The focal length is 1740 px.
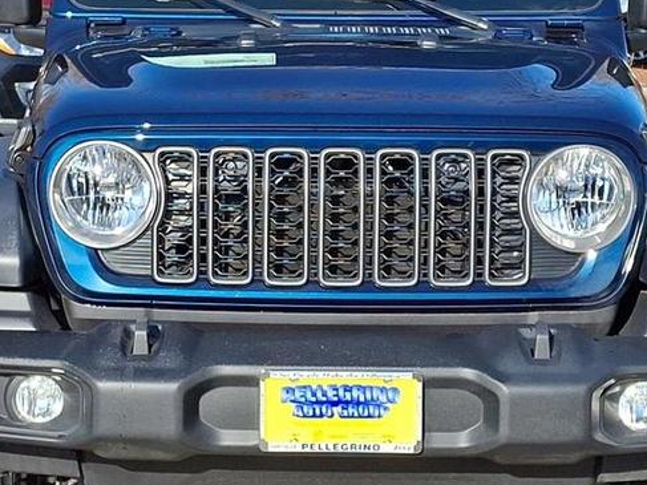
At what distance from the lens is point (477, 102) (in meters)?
3.91

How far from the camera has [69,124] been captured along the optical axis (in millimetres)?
3853

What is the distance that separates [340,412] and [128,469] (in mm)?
539

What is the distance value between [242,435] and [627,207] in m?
1.00

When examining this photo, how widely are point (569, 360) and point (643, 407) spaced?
0.20m

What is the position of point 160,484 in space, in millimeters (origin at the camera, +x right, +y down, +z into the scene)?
(-361, 535, 3864)

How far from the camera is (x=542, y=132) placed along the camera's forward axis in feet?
12.5

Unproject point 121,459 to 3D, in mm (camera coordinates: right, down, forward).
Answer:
(-434, 466, 3756)

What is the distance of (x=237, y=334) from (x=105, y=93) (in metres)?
0.65

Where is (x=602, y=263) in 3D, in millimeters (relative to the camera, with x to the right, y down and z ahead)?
(618, 47, 3859)

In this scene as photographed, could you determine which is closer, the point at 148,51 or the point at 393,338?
the point at 393,338

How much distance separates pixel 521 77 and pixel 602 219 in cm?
49

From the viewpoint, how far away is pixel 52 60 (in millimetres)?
4715

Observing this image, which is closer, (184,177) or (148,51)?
(184,177)

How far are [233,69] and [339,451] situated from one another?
1.00 metres

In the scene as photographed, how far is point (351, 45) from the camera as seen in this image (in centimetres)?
447

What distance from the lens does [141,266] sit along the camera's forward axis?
385 centimetres

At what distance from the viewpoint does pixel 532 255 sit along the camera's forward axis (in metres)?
3.86

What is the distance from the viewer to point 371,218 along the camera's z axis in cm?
381

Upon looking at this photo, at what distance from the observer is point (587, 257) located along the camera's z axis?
3859 mm

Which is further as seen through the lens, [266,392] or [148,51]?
[148,51]
